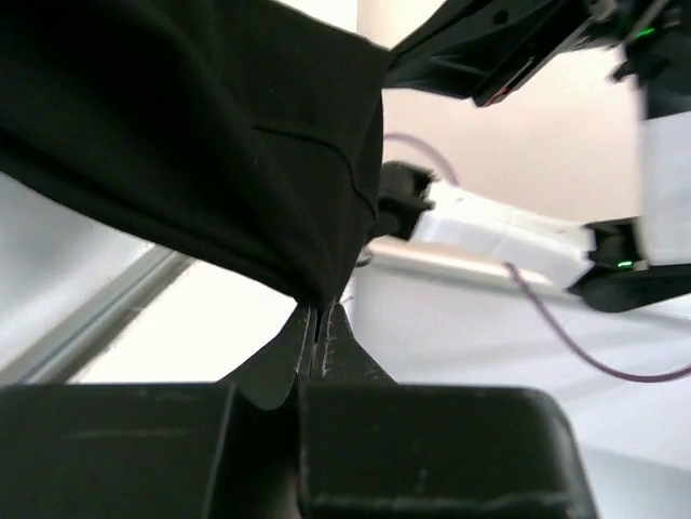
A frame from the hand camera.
Between the spot at pixel (571,320) and the spot at pixel (571,29), which is further from where the shot was taken? Use a full sentence.
Answer: Between the spot at pixel (571,29) and the spot at pixel (571,320), the greater distance from the camera belongs to the spot at pixel (571,320).
Am I right that the spot at pixel (39,243) is closer to the camera than the spot at pixel (675,343), or not? Reply YES or NO.
Answer: YES.
Need depth of the spot at pixel (507,307) from the camera. Report lengths in inches. Use a full sentence.
Answer: The spot at pixel (507,307) is at a depth of 37.9 inches.
Is the spot at pixel (347,72) set back farther from the camera than the spot at pixel (446,101)? Reply YES or NO.
Answer: NO.
How far does the spot at pixel (446,101) sit from the spot at pixel (571,29), in inches? Use a full sentence.
Answer: As the crow flies, the spot at pixel (571,29) to the spot at pixel (446,101) is 19.7 inches.
